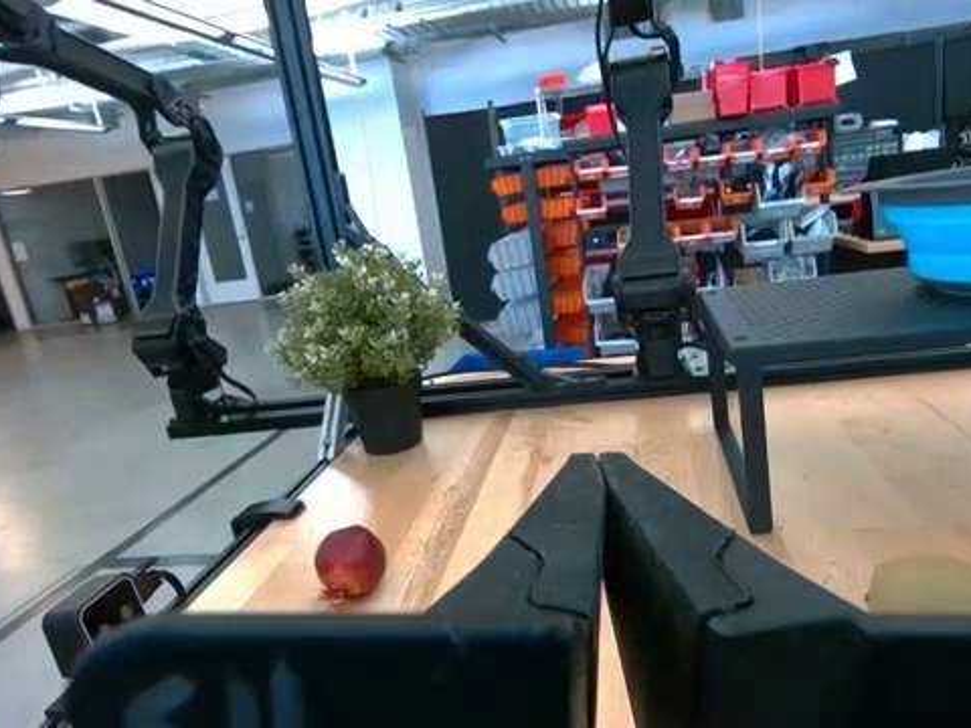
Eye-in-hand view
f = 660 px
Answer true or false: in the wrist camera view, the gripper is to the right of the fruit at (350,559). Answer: True
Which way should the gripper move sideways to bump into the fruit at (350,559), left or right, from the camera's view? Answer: Left
